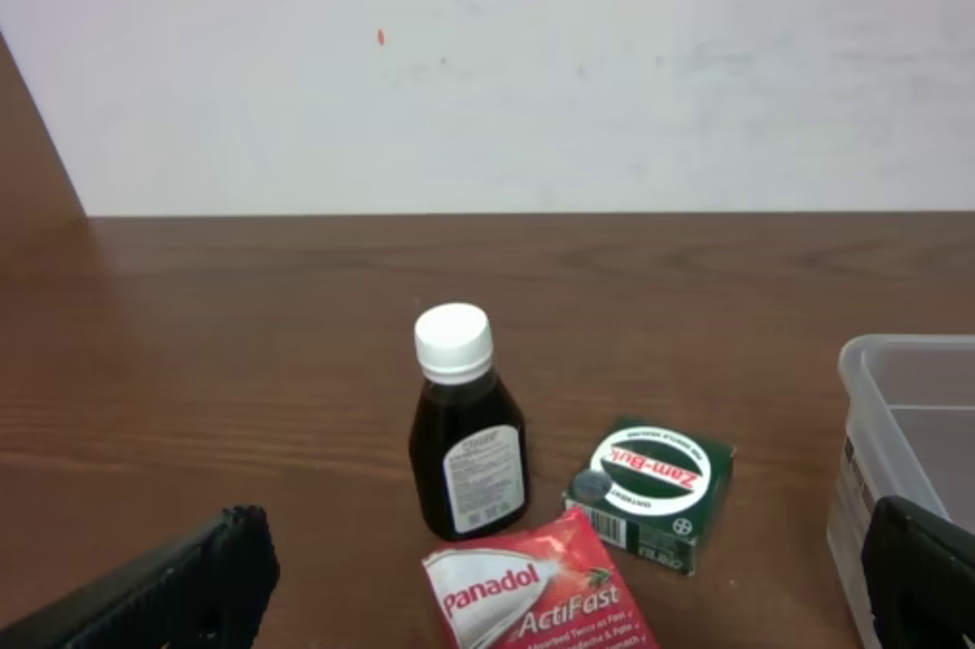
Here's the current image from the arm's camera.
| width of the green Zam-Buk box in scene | 0.06 m |
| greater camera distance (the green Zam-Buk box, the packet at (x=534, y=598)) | the green Zam-Buk box |
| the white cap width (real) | 0.03 m |
